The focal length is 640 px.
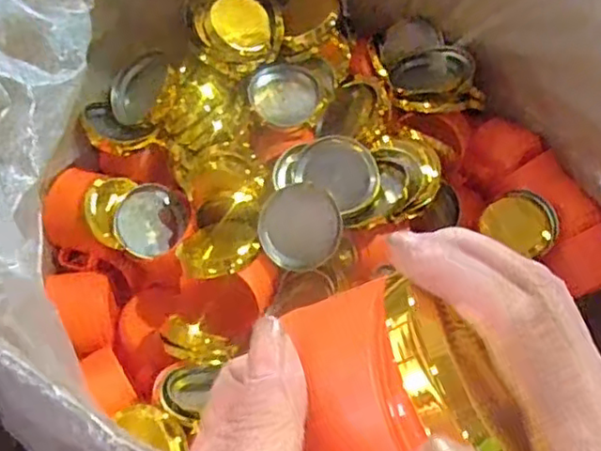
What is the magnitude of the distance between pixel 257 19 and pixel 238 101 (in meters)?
0.10

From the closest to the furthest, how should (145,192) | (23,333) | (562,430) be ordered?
1. (562,430)
2. (23,333)
3. (145,192)

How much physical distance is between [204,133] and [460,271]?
0.55 m

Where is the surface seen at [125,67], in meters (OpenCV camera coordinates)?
(-0.201, -0.181, 0.730)

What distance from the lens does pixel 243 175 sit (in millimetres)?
668

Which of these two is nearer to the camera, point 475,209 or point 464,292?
point 464,292

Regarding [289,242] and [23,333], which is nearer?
[23,333]

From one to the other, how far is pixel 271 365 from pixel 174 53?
698 mm

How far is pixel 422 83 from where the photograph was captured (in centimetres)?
76.1

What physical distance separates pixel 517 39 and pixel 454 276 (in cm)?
57.6

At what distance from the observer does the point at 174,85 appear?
0.70 m

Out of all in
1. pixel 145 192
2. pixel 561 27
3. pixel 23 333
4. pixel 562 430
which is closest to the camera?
pixel 562 430

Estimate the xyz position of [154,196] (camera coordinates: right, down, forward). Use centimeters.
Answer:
(-16.2, -3.2, 70.4)

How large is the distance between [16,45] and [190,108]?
207 mm

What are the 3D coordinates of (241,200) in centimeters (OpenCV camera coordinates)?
(-6.1, -2.6, 66.6)

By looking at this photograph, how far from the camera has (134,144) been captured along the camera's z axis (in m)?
0.69

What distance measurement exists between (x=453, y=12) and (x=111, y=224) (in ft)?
1.47

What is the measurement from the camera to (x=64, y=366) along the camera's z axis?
16.62 inches

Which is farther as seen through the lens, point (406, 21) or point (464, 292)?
point (406, 21)

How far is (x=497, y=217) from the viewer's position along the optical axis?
0.74 metres

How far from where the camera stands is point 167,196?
2.331 ft

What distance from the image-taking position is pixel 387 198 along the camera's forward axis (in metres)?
0.67

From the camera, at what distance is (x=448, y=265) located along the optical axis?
0.633 feet
